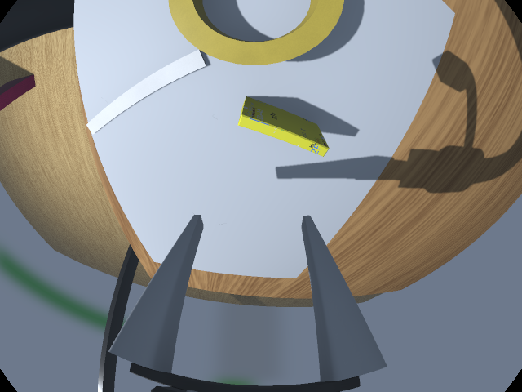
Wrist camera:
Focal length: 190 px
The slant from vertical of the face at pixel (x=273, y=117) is 0°.
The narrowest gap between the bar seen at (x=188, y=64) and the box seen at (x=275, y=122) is 0.041 meters.
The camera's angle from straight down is 46°.
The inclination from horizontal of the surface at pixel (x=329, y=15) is 0°.
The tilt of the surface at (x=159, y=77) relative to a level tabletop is 0°.
